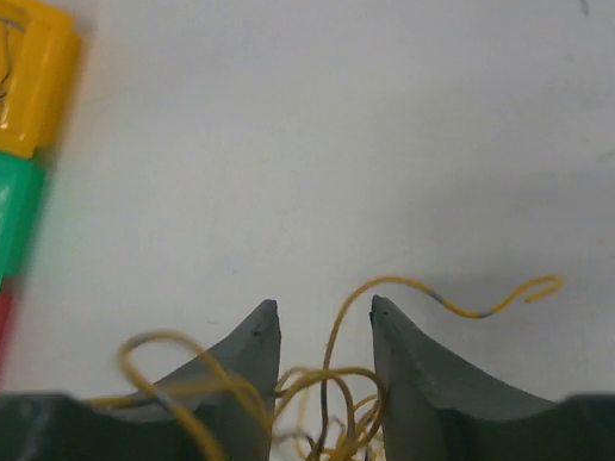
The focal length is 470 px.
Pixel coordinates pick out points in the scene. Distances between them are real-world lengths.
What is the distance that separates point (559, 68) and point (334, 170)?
0.12 metres

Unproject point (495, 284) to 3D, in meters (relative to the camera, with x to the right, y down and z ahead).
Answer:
(0.085, 0.024, 0.204)

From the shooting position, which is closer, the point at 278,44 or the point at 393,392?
the point at 393,392

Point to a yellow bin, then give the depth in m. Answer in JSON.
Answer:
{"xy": [62, 56], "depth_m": 0.385}

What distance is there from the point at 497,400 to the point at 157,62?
0.35 metres

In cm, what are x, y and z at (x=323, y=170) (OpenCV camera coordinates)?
(0.9, -3.3, 26.2)

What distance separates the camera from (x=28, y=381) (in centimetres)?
40.6

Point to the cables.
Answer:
[318,436]

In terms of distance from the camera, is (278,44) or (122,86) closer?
(278,44)

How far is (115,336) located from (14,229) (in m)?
0.14

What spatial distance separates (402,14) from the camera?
0.25 metres

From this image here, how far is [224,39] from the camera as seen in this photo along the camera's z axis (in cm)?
31.9

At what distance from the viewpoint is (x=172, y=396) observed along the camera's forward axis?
7.5 cm

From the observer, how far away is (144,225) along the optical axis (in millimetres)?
342

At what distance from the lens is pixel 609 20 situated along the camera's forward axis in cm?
19.2

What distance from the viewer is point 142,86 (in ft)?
1.19

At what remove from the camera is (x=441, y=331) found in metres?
0.21

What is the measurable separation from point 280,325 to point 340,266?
5.1cm

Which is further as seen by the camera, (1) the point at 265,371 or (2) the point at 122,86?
(2) the point at 122,86
